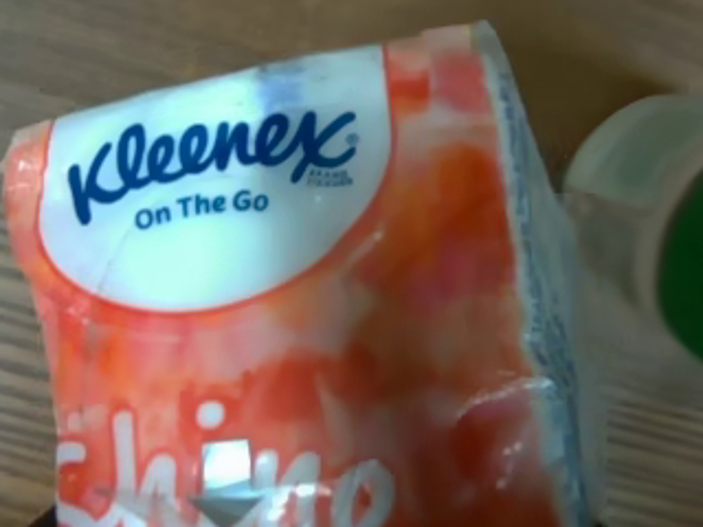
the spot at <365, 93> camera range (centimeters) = 7
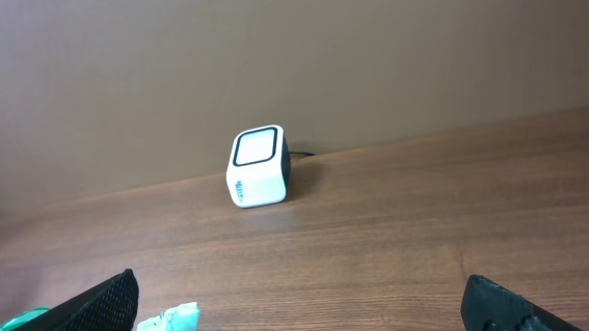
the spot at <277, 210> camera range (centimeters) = 50
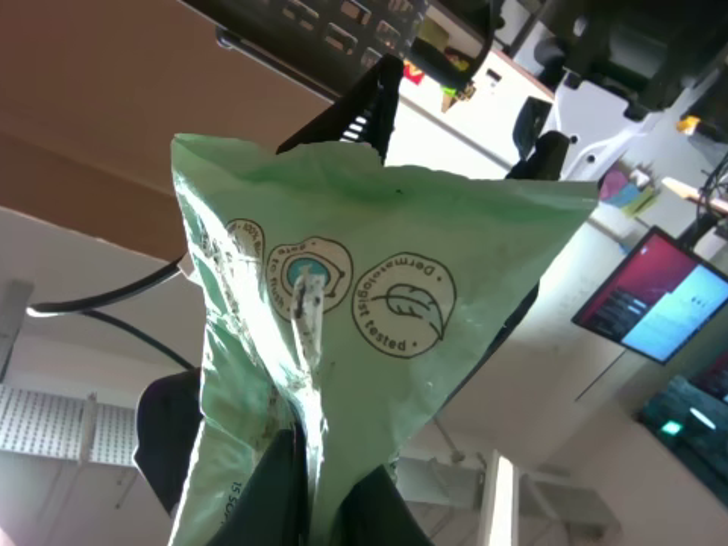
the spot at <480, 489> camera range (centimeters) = 368
